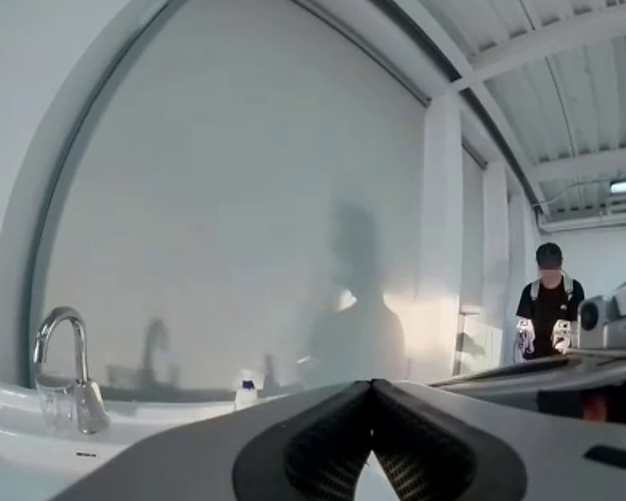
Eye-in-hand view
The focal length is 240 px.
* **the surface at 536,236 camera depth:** 227.9 cm
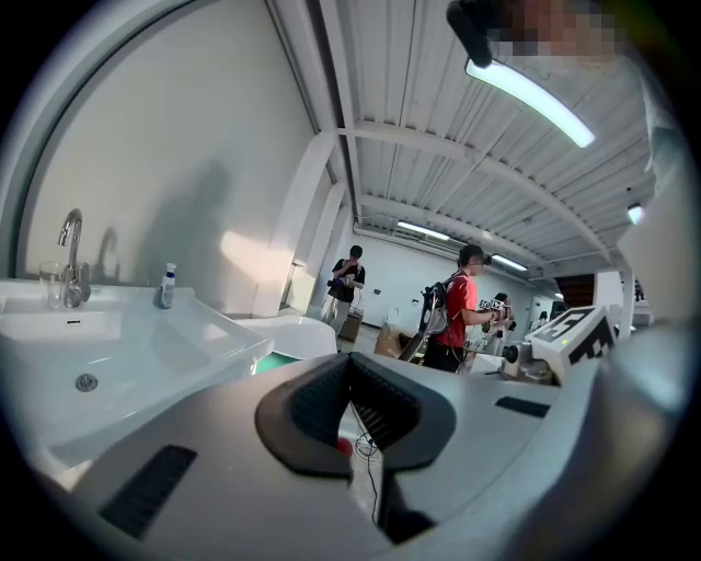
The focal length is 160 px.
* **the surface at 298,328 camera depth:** 138.9 cm
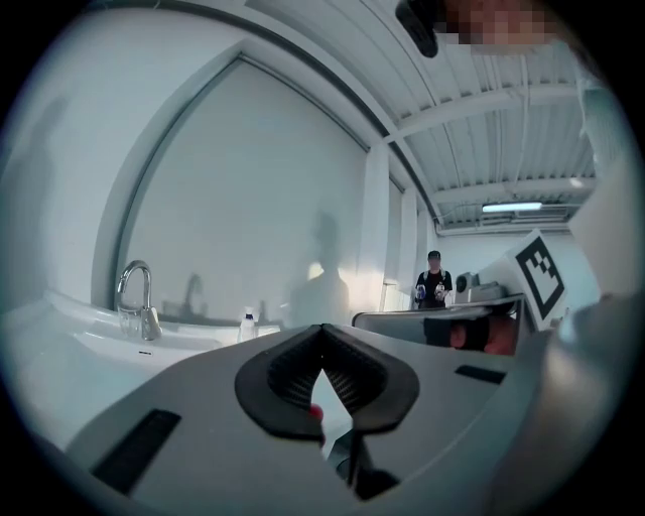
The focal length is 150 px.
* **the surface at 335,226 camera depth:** 110.0 cm
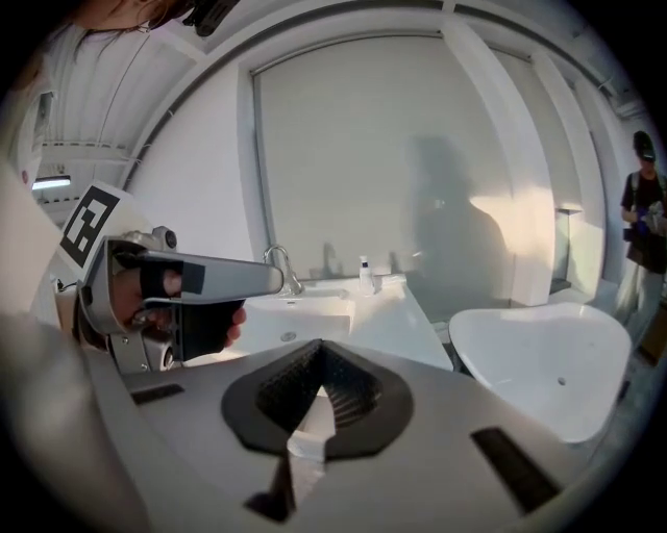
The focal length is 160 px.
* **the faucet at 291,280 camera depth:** 69.7 cm
